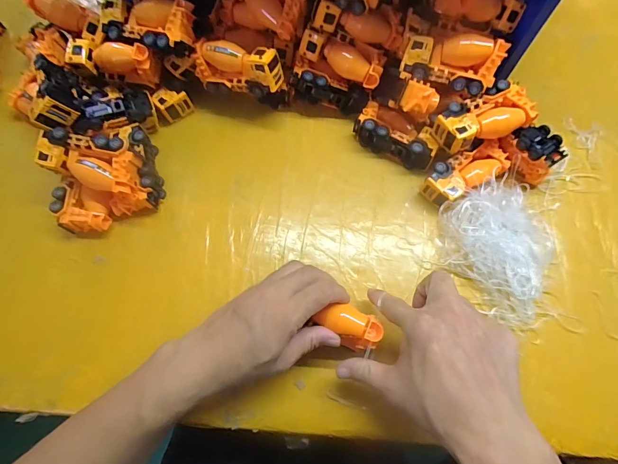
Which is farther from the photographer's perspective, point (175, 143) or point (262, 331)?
point (175, 143)

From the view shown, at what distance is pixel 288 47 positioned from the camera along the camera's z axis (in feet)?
1.488

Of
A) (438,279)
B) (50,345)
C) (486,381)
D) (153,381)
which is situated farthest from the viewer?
(50,345)

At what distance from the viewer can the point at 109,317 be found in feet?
1.267

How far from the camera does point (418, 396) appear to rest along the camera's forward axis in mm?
276

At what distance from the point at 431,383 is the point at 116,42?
1.551 ft

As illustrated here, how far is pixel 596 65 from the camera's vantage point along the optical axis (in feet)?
1.762

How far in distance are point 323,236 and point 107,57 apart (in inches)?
12.82

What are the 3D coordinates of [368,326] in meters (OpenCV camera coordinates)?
(0.055, 0.088, 0.339)

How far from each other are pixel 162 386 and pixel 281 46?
0.403 m

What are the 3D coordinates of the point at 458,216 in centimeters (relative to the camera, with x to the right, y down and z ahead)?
(16.7, -1.7, 40.7)

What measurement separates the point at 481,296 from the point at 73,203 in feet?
1.531

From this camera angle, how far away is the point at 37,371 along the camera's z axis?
0.362 meters

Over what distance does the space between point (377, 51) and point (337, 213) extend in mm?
199

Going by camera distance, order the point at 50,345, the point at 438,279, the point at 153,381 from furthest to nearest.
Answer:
the point at 50,345 > the point at 438,279 > the point at 153,381

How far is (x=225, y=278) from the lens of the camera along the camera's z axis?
41.0cm

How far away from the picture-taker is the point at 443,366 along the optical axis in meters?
0.273

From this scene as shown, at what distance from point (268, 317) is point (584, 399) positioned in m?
0.332

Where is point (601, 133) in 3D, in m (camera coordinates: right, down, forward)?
(0.381, -0.128, 0.475)

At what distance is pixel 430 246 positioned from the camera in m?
0.421

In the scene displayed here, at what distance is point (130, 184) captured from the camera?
1.295 ft

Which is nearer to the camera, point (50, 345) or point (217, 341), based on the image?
point (217, 341)

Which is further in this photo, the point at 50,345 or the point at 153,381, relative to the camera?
the point at 50,345
